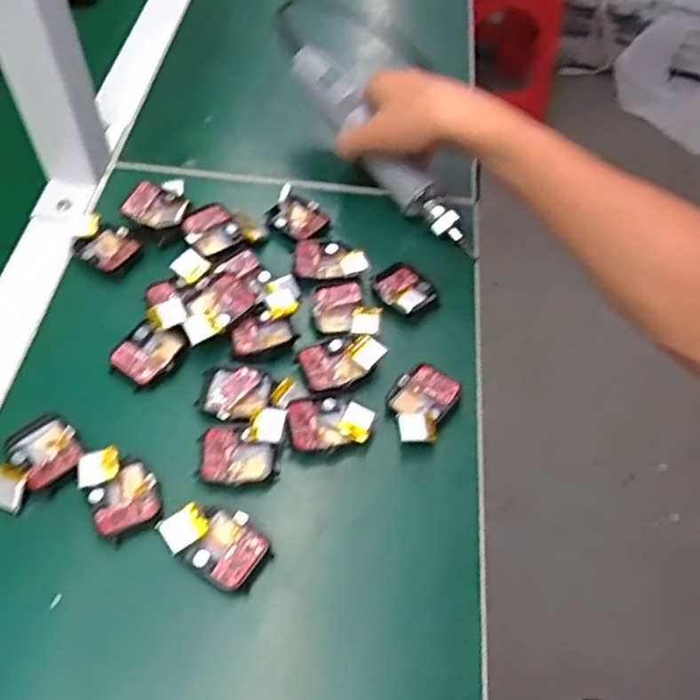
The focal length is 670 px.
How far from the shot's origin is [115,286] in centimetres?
46.6

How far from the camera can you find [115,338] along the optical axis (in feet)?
1.451

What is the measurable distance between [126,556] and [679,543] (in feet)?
3.420

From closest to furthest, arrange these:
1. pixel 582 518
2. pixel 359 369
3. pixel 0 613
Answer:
pixel 0 613 → pixel 359 369 → pixel 582 518

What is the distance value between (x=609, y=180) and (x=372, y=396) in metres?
0.198

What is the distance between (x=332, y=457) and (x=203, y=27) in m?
0.546

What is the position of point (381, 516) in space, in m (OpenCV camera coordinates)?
(0.019, 0.098, 0.393)

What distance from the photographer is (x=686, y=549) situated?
1.122m

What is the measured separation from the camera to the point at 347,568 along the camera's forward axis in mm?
377

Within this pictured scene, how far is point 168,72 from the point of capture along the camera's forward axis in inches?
29.35

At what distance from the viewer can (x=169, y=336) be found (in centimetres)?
44.0

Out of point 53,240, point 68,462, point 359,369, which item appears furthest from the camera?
point 53,240

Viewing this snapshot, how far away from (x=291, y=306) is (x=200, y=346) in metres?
0.067

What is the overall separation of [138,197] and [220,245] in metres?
0.077

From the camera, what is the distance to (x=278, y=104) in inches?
29.55

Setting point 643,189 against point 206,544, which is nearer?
point 206,544

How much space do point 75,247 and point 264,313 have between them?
15.2 cm

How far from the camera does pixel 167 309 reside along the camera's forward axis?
435 millimetres

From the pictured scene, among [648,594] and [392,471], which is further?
[648,594]

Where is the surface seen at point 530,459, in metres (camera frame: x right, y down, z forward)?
(0.285, 0.173, 1.053)

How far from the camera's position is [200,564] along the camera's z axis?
1.164 ft

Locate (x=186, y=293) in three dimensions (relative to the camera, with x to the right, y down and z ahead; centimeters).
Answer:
(-11.0, -3.8, 44.8)

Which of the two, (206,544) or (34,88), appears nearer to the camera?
(206,544)
